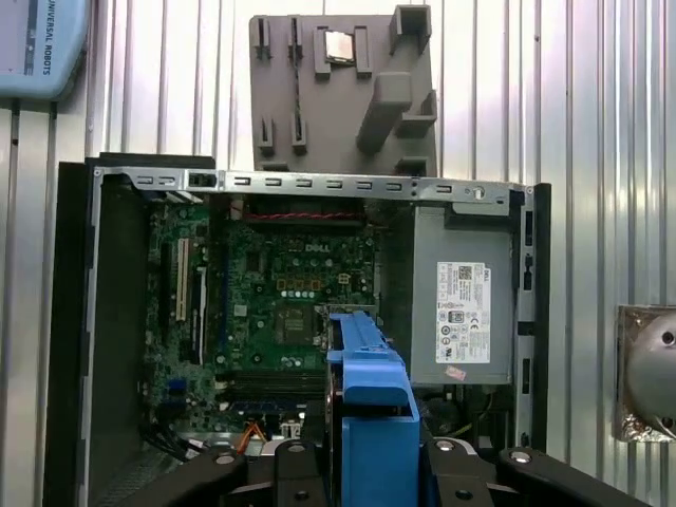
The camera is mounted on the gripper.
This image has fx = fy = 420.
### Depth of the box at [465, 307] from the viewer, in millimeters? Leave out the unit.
323

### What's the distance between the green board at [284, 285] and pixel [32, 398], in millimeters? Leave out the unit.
304

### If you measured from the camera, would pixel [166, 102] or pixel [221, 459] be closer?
pixel [221, 459]

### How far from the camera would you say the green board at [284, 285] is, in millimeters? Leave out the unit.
448

